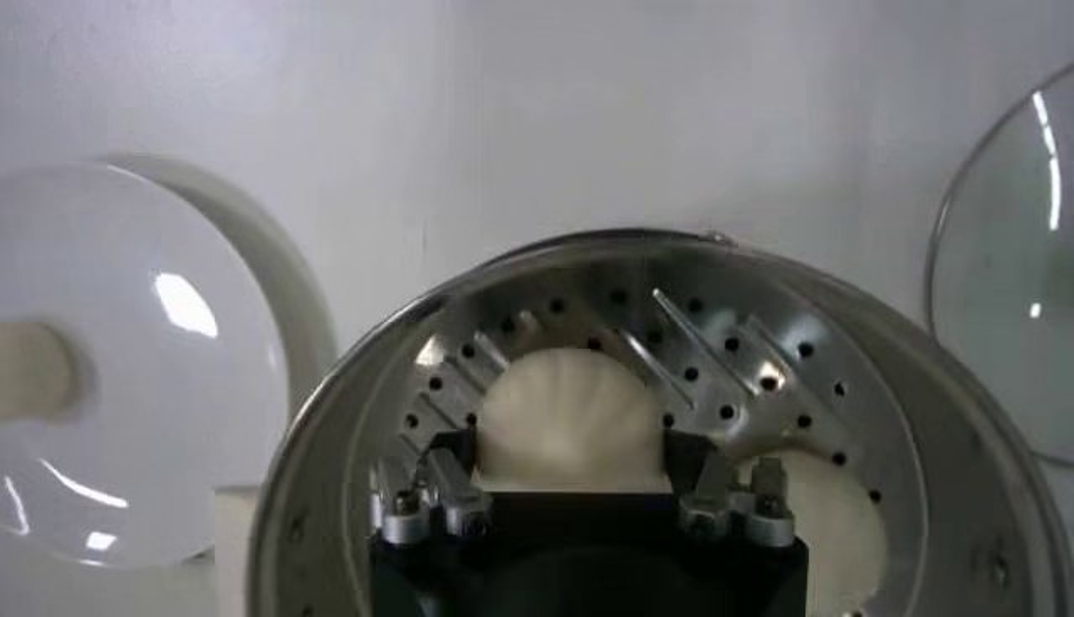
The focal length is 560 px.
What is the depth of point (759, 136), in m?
0.380
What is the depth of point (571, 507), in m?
0.161
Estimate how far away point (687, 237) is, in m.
0.177
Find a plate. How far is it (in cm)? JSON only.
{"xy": [125, 272], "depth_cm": 42.2}
